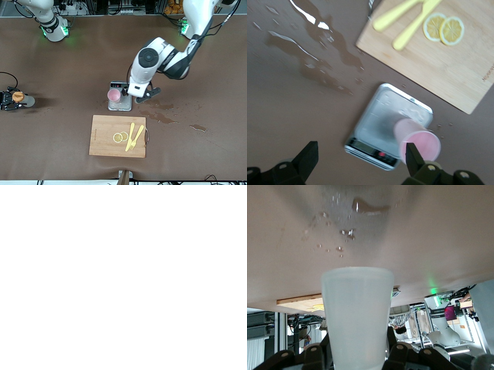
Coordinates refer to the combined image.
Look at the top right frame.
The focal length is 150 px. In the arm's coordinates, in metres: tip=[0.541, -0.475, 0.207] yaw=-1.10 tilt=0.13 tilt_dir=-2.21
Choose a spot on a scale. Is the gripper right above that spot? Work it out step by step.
Scale: at (378, 115)
Going straight down, the gripper lands at: (362, 101)
Offset right in the picture ≈ 0.036 m
Offset up in the picture ≈ -0.024 m
Picture right, in the arm's axes = (cos(yaw), sin(yaw)) = (cos(-1.10), sin(-1.10)) = (0.454, -0.891)
Picture up, in the arm's axes = (-sin(yaw), cos(yaw)) = (0.891, 0.454)
Move = offset right × picture right + offset up × picture up = 0.036 × (0.454, -0.891) + (-0.024) × (0.891, 0.454) = (-0.005, -0.043) m
Goal = tip + move = (0.541, -0.475) + (-0.005, -0.043) = (0.536, -0.518) m
Distance to move = √((-0.005)² + (-0.043)²) = 0.043 m
Lined up (within 0.02 m)? 0.043 ≥ 0.02, so no
